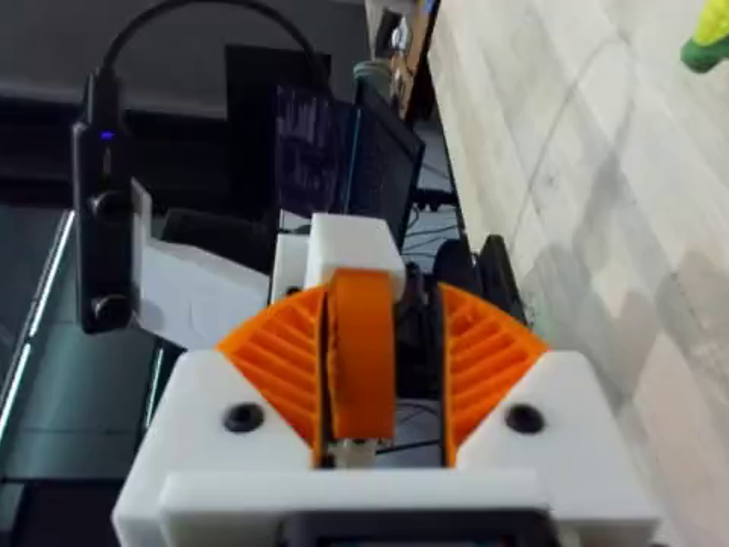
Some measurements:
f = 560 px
* **camera depth of point (621, 371):** 0.306 m.
* **point (120, 342) depth (from camera):** 2.940 m.
* **depth to point (530, 98):** 0.450 m.
* **d(point (530, 98), point (453, 113)):** 0.224 m.
